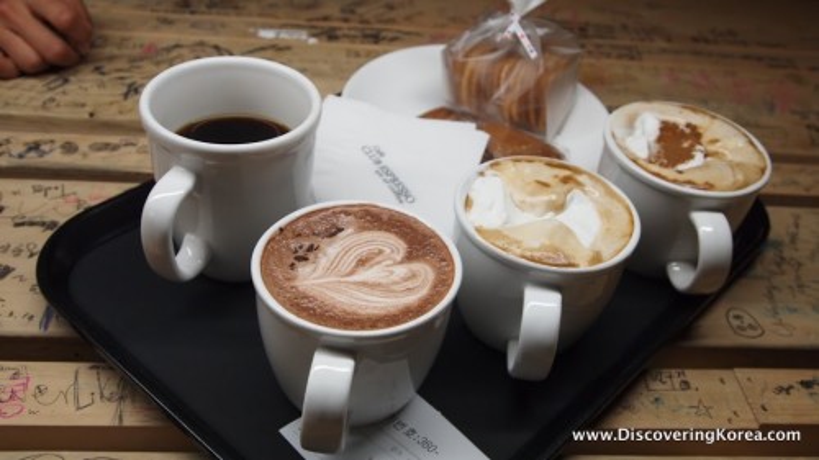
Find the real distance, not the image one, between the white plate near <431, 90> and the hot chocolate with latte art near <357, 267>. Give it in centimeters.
about 28.9 centimeters
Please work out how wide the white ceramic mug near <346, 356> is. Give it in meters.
about 0.107 meters
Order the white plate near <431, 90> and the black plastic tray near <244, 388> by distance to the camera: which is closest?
the black plastic tray
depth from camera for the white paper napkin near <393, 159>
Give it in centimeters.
about 70.6 centimeters
